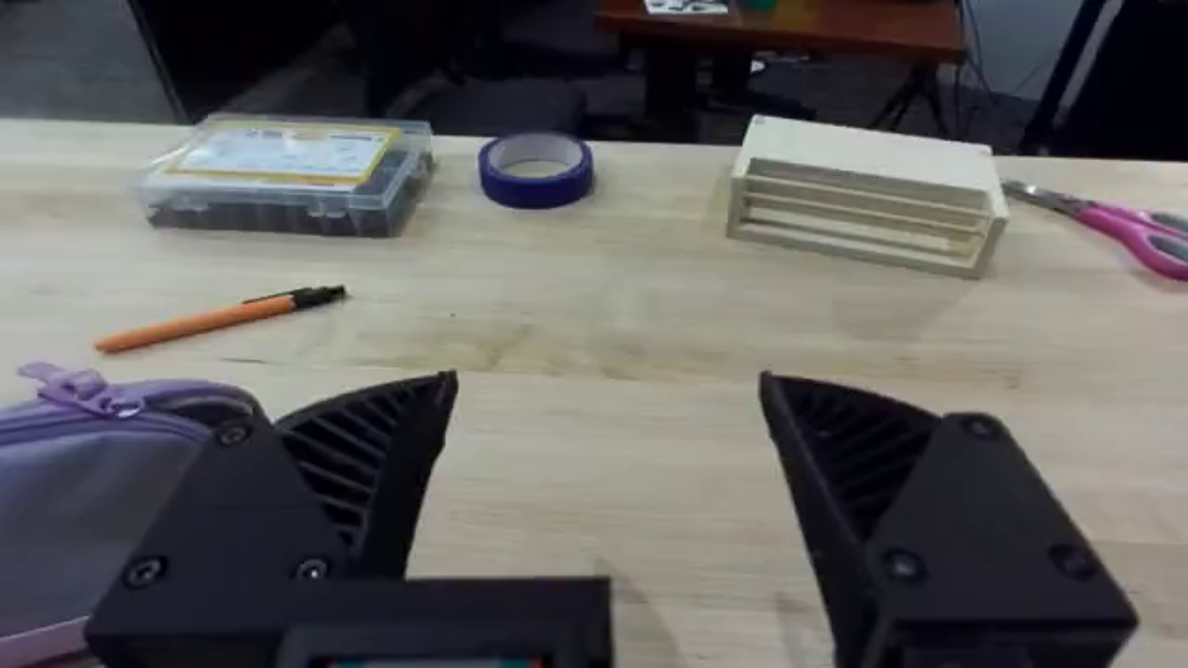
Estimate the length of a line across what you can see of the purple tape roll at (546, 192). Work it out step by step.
Physical size ~ 9.2 cm
Opposite edges: (479, 171), (593, 171)
Size in pixels = 593 - 479 = 114 px
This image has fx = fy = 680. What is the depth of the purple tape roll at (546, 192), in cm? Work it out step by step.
Distance from the camera = focal length * physical size / size in pixels = 680 * 9.2 / 114 = 54.9 cm
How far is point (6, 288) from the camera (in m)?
0.46
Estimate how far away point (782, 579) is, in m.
0.31
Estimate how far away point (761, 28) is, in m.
1.27
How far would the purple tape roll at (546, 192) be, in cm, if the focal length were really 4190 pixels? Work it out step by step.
Distance from the camera = focal length * physical size / size in pixels = 4190 * 9.2 / 114 = 338.1 cm
